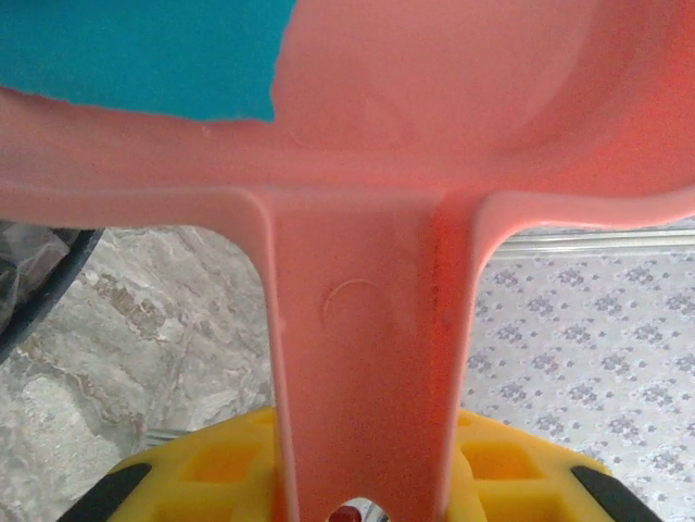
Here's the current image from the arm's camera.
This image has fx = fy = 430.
**Question:** The surface at (164, 368) is how far from the camera? [inches] Return JSON.
**Answer:** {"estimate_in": 21.2}

**Question:** Where along the depth axis is the surface at (637, 33), counting from the camera? [inches] Return JSON.
**Answer:** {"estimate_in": 3.0}

**Question:** What is the depth value of the pink handle @ (358, 326)? [inches] Return JSON.
**Answer:** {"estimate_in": 2.2}

**Question:** For my depth test, please say which of the surface at (212, 347) and the surface at (673, 438) is the farther object. Return JSON.
**Answer:** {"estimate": "surface at (673, 438)"}

**Question:** Need depth of the surface at (247, 427) from the camera. [inches] Return JSON.
**Answer:** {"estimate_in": 2.9}

**Question:** What's the depth to the surface at (209, 380)? [inches] Return JSON.
**Answer:** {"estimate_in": 25.2}

